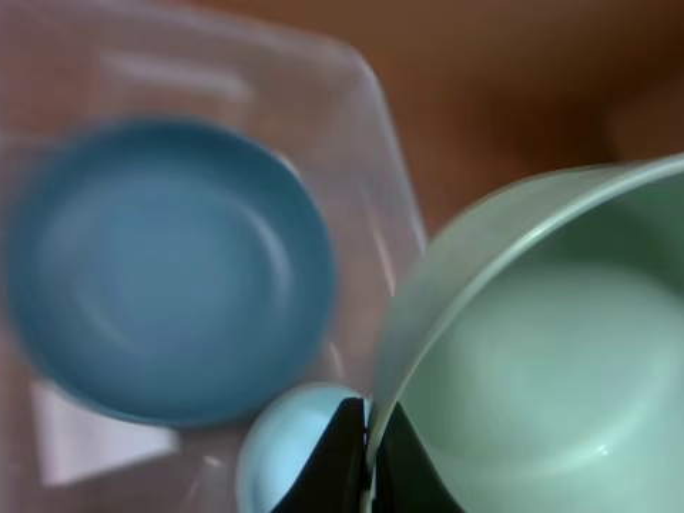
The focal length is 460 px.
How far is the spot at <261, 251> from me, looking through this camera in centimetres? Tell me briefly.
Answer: The spot at <261, 251> sits about 37 cm away.
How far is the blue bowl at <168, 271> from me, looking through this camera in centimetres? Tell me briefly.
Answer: The blue bowl at <168, 271> sits about 34 cm away.
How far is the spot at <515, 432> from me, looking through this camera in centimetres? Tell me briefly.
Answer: The spot at <515, 432> sits about 14 cm away.
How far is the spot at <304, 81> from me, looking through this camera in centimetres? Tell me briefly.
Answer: The spot at <304, 81> sits about 37 cm away.
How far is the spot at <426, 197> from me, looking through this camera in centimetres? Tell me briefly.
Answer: The spot at <426, 197> sits about 54 cm away.
